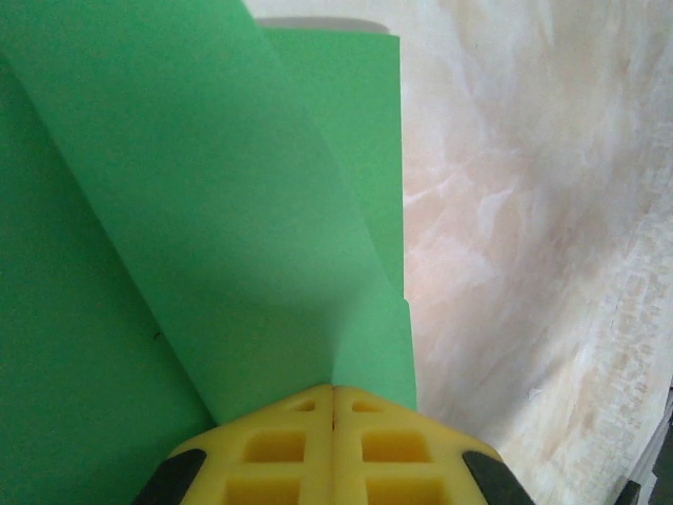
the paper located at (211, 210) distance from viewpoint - 0.076 metres.
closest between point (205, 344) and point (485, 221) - Point (205, 344).
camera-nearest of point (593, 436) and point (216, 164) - Point (216, 164).
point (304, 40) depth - 0.073 metres.
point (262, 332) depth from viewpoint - 0.088 metres.
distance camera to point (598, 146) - 0.182 metres.
